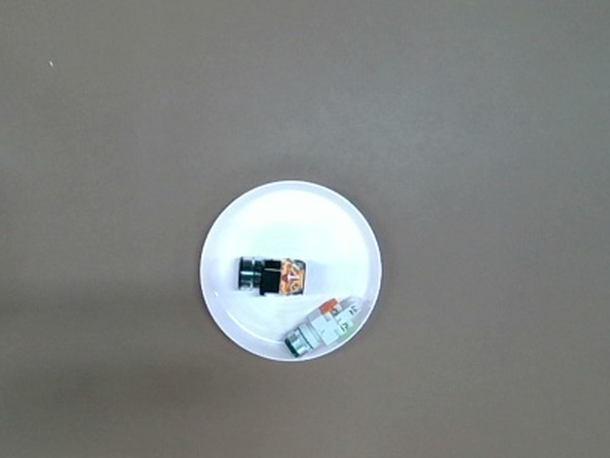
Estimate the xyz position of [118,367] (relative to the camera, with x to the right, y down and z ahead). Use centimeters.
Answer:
(-19.9, 14.8, 59.6)

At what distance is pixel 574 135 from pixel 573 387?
269 mm

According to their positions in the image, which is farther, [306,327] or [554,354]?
[554,354]

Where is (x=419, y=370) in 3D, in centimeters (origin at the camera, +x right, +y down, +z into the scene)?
(12.3, 15.3, 61.9)

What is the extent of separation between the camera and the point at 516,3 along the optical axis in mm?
610

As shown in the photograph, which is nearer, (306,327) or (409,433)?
(306,327)

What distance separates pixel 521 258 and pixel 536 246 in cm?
2.0

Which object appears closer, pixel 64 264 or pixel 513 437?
pixel 64 264

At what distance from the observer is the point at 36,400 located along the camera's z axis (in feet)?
1.94

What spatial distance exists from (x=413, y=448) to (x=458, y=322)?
0.15 meters

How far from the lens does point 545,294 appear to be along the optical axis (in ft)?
2.05

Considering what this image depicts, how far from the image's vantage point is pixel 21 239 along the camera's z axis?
58.3 centimetres

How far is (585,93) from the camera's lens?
61.9 cm

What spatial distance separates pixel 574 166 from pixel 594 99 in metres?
0.07

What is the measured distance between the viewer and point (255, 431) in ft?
2.00

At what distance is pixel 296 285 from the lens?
1.907 ft

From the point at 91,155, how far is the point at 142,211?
0.08 m

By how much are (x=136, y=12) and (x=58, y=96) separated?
114mm

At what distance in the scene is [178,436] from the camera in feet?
1.98

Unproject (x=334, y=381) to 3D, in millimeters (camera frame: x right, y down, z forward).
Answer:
(32, 164, 613)

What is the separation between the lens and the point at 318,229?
0.60 m
